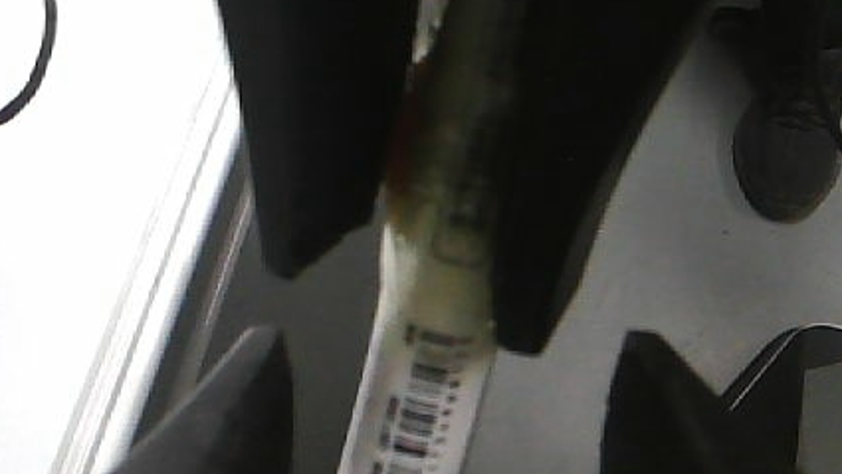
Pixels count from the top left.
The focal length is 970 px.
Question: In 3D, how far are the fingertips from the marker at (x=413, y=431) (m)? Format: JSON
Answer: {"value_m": 0.011}

